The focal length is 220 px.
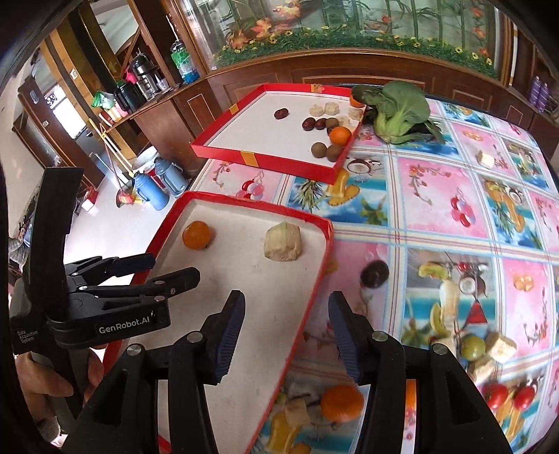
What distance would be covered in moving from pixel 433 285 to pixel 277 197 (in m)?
0.21

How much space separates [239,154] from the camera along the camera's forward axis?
295 millimetres

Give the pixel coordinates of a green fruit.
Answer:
(473,348)

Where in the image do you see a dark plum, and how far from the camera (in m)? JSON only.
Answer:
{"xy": [374, 274], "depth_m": 0.181}

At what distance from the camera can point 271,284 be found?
215 mm

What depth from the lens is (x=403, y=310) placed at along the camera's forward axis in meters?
0.18

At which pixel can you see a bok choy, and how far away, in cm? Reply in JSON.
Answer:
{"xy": [398, 112], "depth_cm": 24.0}

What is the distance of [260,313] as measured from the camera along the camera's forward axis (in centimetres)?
20.3

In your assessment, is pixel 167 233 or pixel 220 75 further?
pixel 220 75

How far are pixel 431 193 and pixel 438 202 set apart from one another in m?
0.02

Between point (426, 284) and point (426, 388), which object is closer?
point (426, 388)

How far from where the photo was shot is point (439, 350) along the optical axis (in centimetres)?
6.3

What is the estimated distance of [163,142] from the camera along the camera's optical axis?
124.2cm

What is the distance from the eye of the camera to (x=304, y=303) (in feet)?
0.66

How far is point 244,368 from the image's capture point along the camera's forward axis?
7.00 inches

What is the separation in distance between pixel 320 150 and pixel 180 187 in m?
1.47

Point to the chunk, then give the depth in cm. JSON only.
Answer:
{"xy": [281, 241], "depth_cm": 20.0}

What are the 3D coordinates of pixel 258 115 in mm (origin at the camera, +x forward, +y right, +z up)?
(387, -56, 259)

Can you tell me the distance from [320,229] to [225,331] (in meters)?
0.16

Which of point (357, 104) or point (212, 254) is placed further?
point (357, 104)

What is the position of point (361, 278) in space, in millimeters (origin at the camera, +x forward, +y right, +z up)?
(201, 75, -38)
